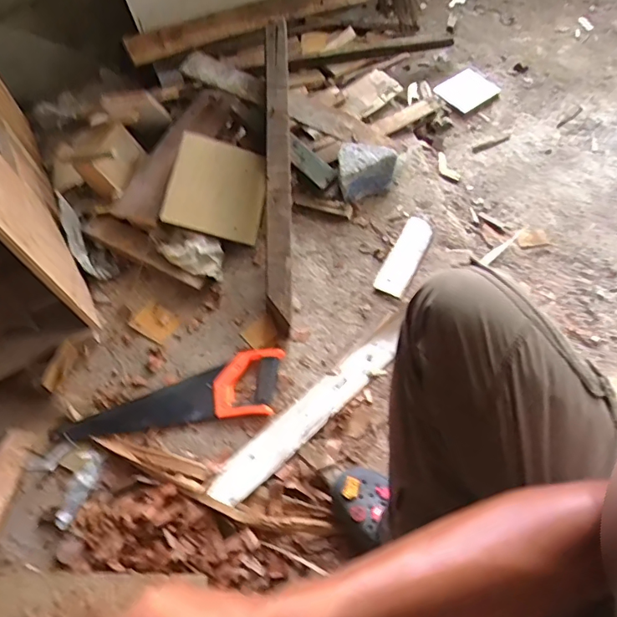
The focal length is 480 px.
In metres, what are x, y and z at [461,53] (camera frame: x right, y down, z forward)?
(0.432, -0.720, 1.380)

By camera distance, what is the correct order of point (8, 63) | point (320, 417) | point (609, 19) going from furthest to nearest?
point (609, 19) → point (8, 63) → point (320, 417)

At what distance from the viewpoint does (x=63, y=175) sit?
3.629ft

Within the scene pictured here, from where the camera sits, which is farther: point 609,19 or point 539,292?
point 609,19

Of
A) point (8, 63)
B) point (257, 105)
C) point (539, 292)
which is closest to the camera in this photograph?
point (539, 292)

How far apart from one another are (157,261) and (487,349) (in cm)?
74.3

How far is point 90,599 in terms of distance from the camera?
709 millimetres

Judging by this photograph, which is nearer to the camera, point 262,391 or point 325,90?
point 262,391

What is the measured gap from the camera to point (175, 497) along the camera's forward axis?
0.78 metres

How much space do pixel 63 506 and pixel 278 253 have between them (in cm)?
58.9

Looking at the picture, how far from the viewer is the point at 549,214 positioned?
1.10 m

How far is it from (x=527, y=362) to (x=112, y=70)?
128.8cm

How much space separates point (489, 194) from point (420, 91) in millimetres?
339

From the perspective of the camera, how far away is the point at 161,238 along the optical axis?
1.02 meters

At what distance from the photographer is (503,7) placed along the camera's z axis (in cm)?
150.7

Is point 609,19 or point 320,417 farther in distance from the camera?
point 609,19

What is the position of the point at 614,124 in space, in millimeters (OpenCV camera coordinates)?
(769, -463, 1231)

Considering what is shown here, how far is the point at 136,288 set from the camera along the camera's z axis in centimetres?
102.9

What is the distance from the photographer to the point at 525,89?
1.31 m

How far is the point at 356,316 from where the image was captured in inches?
37.90

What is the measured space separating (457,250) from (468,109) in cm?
51.6

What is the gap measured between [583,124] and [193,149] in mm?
975

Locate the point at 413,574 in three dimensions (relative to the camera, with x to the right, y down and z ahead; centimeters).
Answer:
(6.8, 17.2, 31.0)
